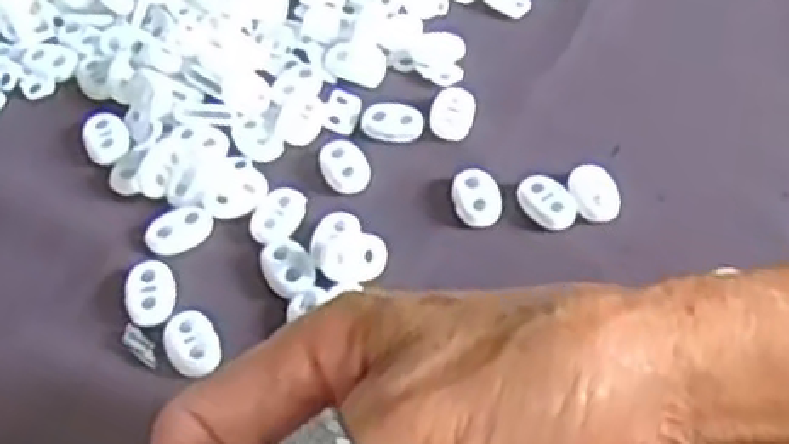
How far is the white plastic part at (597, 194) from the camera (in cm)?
38.8
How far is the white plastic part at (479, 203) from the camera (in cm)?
38.9
